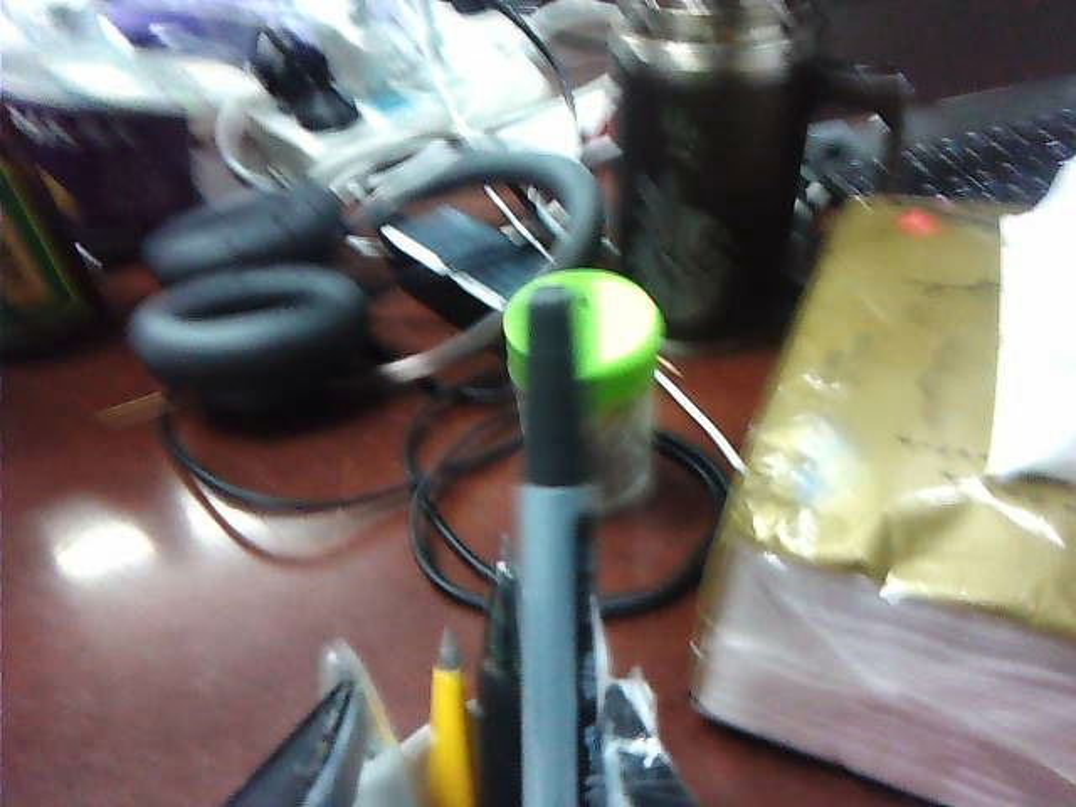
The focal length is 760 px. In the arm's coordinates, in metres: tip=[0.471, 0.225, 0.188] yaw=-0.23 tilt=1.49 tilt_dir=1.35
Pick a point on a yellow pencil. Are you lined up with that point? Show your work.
Yellow pencil: pixel (446, 723)
Where the gripper would land, going straight down: (504, 802)
Gap right in the image ≈ -0.008 m
Gap up in the image ≈ 0.009 m
Image right, in the arm's axes = (cos(yaw), sin(yaw)) = (cos(-0.23), sin(-0.23)) = (0.974, -0.228)
Image up, in the arm's axes = (-sin(yaw), cos(yaw)) = (0.228, 0.974)
Move = gap right × image right + gap up × image up = -0.008 × (0.974, -0.228) + 0.009 × (0.228, 0.974) = (-0.006, 0.011) m
Target = tip + move = (0.471, 0.225) + (-0.006, 0.011) = (0.465, 0.236) m
Length of the move = √((-0.006)² + 0.011²) = 0.013 m
Lined up (within 0.02 m)? 0.013 < 0.02, so yes
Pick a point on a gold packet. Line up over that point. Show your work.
Gold packet: pixel (891, 387)
Where the gripper would land, going straight down: (504, 802)
Gap right in the image ≈ 0.091 m
Gap up in the image ≈ 0.106 m
Image right, in the arm's axes = (cos(yaw), sin(yaw)) = (cos(-0.23), sin(-0.23)) = (0.974, -0.228)
Image up, in the arm's axes = (-sin(yaw), cos(yaw)) = (0.228, 0.974)
Move = gap right × image right + gap up × image up = 0.091 × (0.974, -0.228) + 0.106 × (0.228, 0.974) = (0.113, 0.082) m
Target = tip + move = (0.471, 0.225) + (0.113, 0.082) = (0.584, 0.307) m
Length of the move = √(0.113² + 0.082²) = 0.140 m
Already lined up (within 0.02 m)? 0.140 ≥ 0.02, so no
